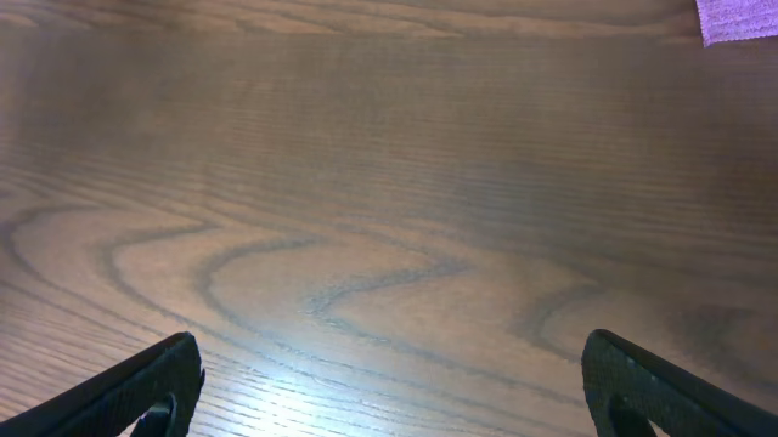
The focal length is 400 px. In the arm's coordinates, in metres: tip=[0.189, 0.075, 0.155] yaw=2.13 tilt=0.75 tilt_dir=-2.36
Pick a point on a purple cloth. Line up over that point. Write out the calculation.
Purple cloth: at (736, 20)
Spot straight below the gripper: (438, 346)
Error right in the image ≈ 0.201 m
Error up in the image ≈ 0.207 m
Image right, in the arm's axes = (cos(yaw), sin(yaw)) = (cos(2.13), sin(2.13)) = (-0.531, 0.848)
Image up, in the arm's axes = (-sin(yaw), cos(yaw)) = (-0.848, -0.531)
Move = error right · image right + error up · image up = 0.201 · (-0.531, 0.848) + 0.207 · (-0.848, -0.531) = (-0.282, 0.061) m
Goal = tip + move = (0.189, 0.075) + (-0.282, 0.061) = (-0.093, 0.136) m
Distance to move = √((-0.282)² + 0.061²) = 0.289 m
Lined up to begin with (within 0.02 m)? 0.289 ≥ 0.02, so no
